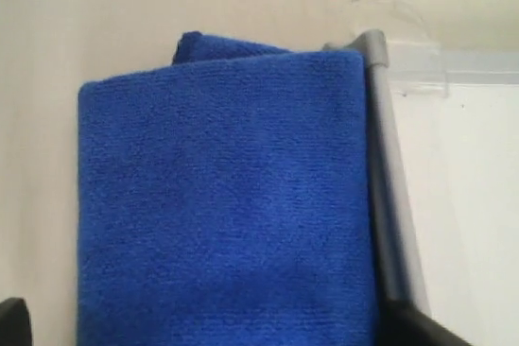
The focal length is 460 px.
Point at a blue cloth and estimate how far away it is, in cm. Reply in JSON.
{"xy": [228, 307], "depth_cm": 11.4}
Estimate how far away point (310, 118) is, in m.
0.132
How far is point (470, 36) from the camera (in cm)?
18.3
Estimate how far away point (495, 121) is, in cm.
17.2
